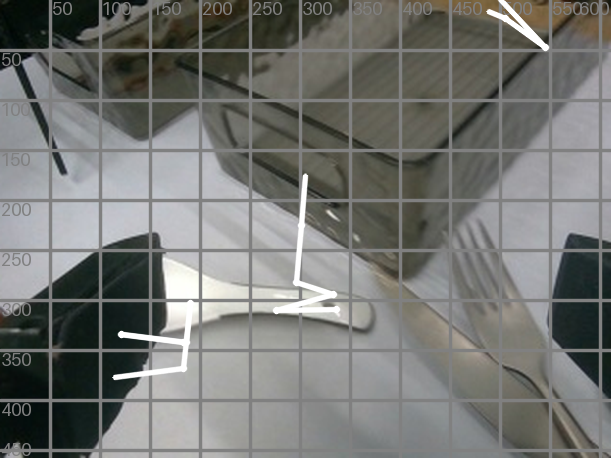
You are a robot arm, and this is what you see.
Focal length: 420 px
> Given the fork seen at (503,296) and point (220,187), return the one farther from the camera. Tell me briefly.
My answer is point (220,187).
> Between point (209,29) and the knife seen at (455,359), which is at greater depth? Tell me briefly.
Point (209,29), by depth.
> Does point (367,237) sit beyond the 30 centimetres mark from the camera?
No
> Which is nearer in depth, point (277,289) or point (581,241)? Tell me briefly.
Point (581,241), it seems.
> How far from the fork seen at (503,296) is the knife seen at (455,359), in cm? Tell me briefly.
Roughly 3.6 centimetres.
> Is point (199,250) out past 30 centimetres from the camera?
No
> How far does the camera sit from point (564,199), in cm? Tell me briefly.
The depth is 21.7 centimetres.
